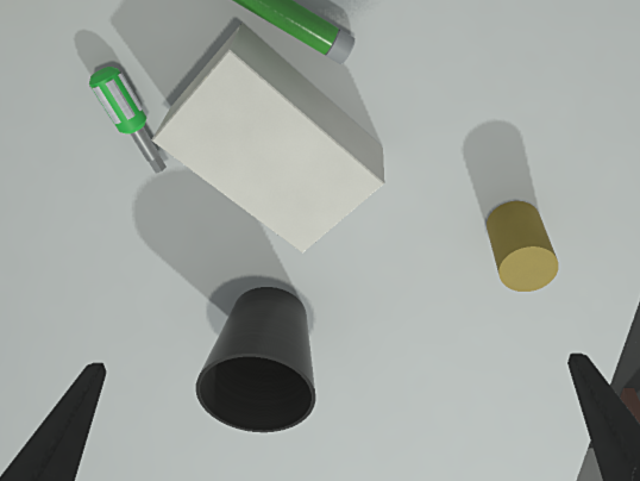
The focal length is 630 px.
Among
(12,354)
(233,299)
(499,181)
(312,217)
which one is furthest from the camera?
(12,354)

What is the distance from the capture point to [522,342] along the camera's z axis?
20.51 inches

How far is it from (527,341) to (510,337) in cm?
1.5

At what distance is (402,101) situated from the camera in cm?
40.0

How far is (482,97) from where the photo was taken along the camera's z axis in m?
0.395

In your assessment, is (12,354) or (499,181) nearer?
(499,181)

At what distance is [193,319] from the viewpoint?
52.7 centimetres

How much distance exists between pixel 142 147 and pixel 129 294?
15.1 cm

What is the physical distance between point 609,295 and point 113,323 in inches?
15.98

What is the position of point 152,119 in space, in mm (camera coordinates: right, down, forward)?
(-111, -80, 418)

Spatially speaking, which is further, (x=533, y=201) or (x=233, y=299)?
(x=233, y=299)

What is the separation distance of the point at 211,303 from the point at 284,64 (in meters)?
0.217

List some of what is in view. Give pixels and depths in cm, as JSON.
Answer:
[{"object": "box", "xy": [271, 142], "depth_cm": 37.0}, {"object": "cup", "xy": [259, 380], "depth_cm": 50.5}, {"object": "marker", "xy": [274, 7], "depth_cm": 35.3}, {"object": "cylinder", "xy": [521, 247], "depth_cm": 39.8}, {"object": "screwdriver", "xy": [125, 111], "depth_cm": 39.4}]

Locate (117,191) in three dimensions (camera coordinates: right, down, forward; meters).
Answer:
(-0.146, -0.035, 0.454)

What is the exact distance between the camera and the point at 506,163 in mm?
422

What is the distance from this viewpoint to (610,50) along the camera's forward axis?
372mm

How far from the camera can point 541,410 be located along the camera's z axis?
1.874ft

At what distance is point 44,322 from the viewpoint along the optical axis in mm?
539
